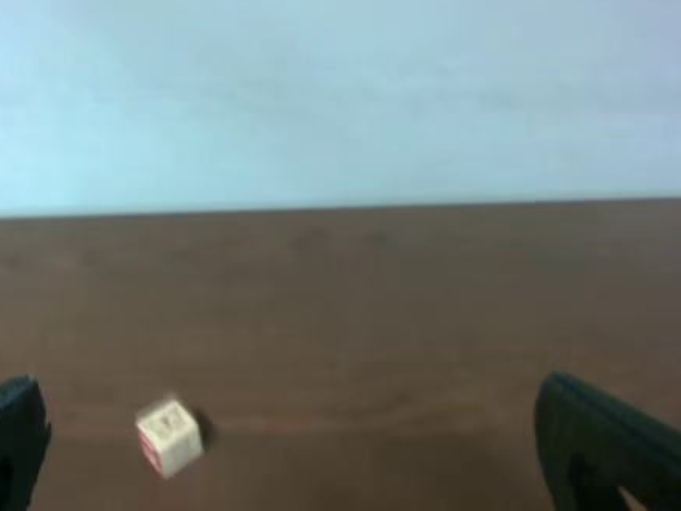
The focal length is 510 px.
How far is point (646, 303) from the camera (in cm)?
47.2
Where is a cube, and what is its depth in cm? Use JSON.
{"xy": [168, 427], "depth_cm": 32.4}
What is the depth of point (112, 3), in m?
0.57
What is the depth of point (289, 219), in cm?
63.2
